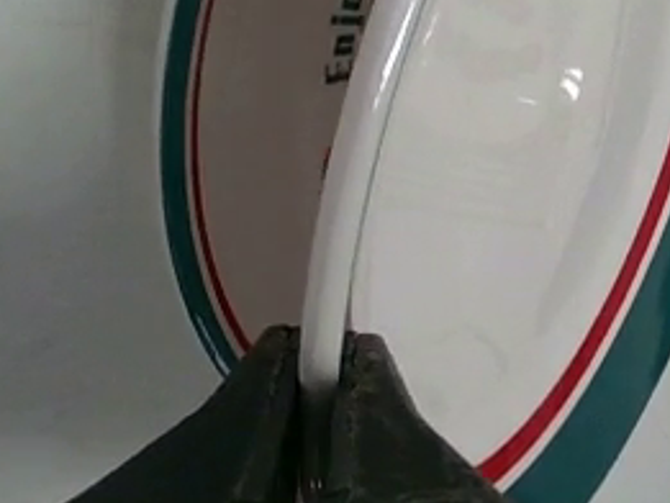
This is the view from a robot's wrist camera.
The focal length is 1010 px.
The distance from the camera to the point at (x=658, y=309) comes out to 26.2 cm.
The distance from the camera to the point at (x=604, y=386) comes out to 25.4 cm.
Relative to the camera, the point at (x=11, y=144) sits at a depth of 16.5 cm.
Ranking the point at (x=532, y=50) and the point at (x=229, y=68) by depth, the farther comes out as the point at (x=532, y=50).
